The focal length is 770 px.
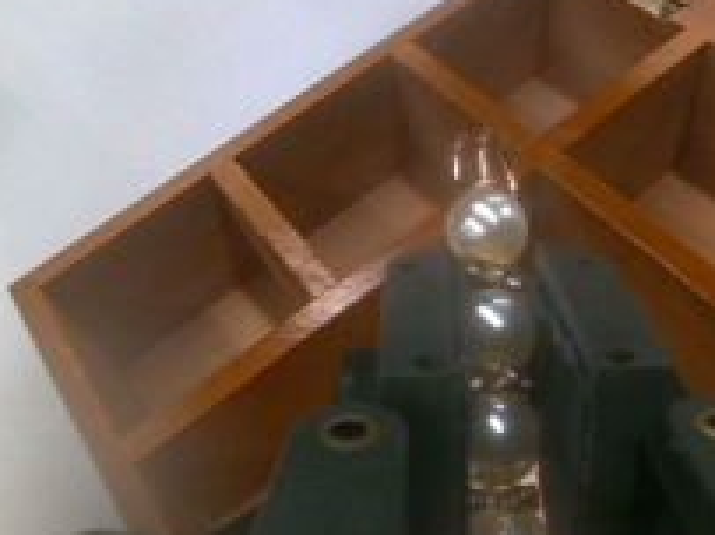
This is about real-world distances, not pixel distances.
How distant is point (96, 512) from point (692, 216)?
0.640ft

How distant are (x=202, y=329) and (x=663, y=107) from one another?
0.153 m

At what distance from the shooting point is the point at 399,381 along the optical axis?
7.4 cm

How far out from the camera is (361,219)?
255mm

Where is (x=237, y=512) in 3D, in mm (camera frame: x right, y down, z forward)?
(-31, 64, 204)

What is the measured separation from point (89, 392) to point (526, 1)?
17.5 centimetres

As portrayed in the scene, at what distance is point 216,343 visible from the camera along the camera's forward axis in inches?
9.44

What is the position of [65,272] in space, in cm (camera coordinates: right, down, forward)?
(-7.6, 0.1, 20.7)

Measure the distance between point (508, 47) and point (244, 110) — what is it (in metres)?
0.107

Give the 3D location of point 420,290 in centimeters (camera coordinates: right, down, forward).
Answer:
(0.8, 0.3, 9.1)

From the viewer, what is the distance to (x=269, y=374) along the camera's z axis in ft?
0.583

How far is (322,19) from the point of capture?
1.062ft

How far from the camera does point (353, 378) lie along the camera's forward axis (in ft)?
0.288

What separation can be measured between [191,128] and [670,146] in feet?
0.584

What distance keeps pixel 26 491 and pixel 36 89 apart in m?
0.183

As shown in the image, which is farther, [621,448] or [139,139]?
[139,139]

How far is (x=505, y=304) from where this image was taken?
0.091m

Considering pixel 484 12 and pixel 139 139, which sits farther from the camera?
pixel 139 139

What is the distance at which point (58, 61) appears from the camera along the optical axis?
1.141 ft

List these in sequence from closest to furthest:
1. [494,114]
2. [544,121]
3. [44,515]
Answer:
[494,114]
[44,515]
[544,121]

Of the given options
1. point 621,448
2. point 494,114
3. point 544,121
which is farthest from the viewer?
point 544,121

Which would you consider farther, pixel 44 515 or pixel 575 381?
pixel 44 515

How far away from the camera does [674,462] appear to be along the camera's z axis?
6.3 cm
